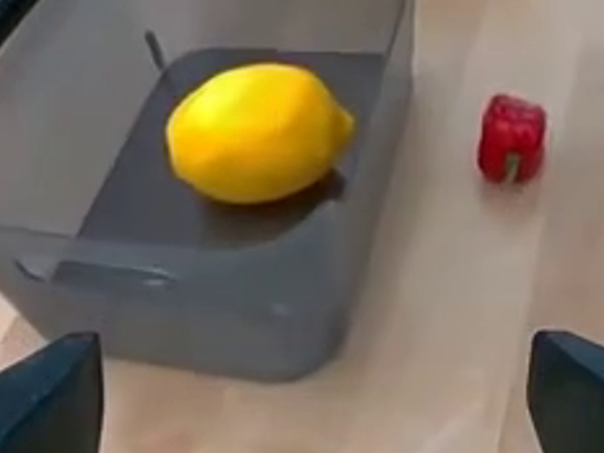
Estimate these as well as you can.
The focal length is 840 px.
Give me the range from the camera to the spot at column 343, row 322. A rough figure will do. Depth: 29cm.
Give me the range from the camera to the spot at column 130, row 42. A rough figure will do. Depth: 39cm.
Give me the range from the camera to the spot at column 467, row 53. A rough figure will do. Depth: 39cm.
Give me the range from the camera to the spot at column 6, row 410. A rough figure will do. Depth: 8cm.
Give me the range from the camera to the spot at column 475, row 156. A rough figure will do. Depth: 34cm.
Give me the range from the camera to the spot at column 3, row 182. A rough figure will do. Depth: 31cm.
